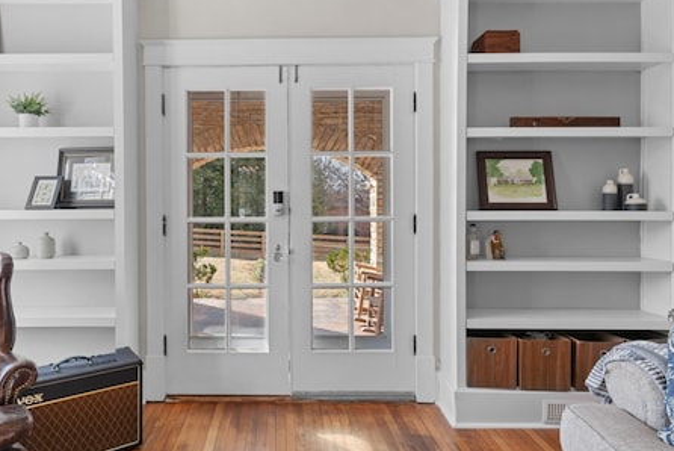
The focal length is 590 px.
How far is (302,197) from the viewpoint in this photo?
347cm

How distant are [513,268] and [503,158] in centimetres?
65

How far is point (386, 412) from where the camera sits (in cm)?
337

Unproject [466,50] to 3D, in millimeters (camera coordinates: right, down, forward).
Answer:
(673, -919, 3163)

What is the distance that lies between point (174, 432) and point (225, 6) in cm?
238

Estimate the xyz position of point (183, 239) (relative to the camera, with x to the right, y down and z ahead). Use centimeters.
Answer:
(-91, 9, 343)

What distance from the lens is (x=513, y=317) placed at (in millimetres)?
3326

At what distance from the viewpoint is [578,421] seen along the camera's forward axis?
6.92 feet

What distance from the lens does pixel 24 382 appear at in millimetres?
2047

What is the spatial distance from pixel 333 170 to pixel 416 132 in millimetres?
531

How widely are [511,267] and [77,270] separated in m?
2.41

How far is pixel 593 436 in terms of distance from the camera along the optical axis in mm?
1998

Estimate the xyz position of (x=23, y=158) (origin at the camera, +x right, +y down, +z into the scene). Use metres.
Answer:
(-1.83, -0.39, 3.28)

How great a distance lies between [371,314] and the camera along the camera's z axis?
3.56 m

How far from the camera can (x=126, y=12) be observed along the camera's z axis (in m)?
3.11

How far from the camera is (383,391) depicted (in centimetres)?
357

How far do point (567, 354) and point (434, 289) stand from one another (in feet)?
2.50

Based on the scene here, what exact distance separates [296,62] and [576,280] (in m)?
2.07
